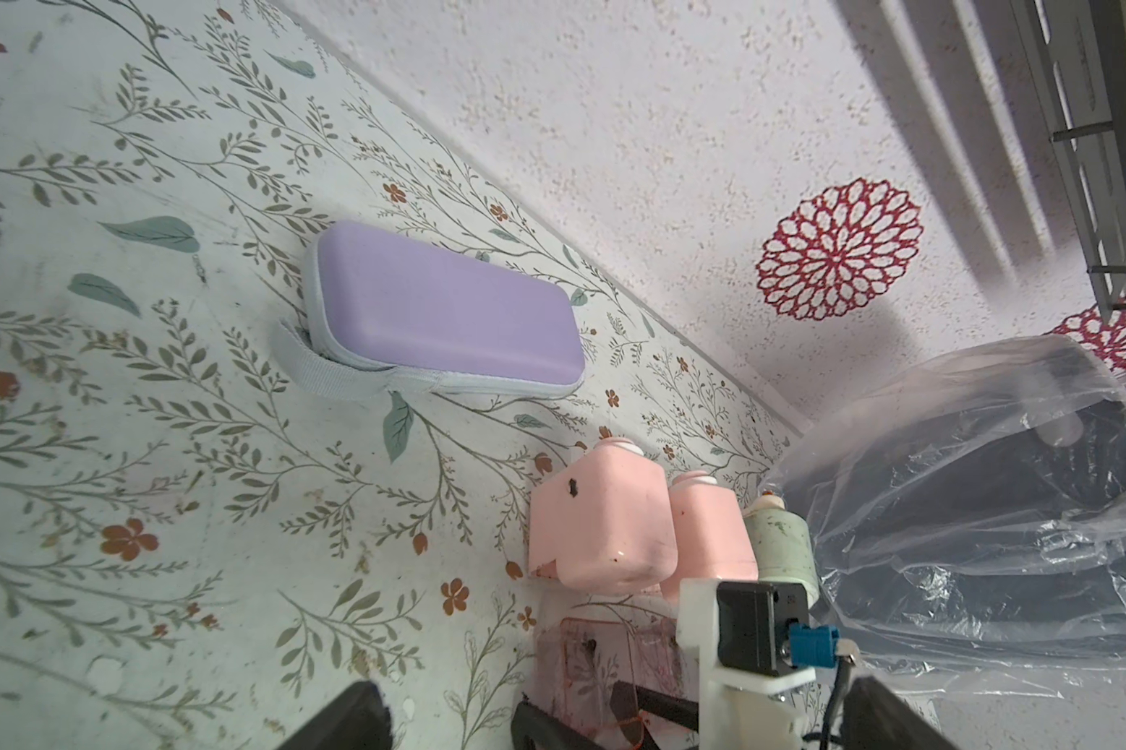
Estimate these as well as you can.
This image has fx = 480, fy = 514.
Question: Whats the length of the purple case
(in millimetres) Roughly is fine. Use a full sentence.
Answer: End to end, the purple case spans about 159 millimeters.

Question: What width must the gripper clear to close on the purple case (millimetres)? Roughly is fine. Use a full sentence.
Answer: The purple case has a width of 71 millimeters.

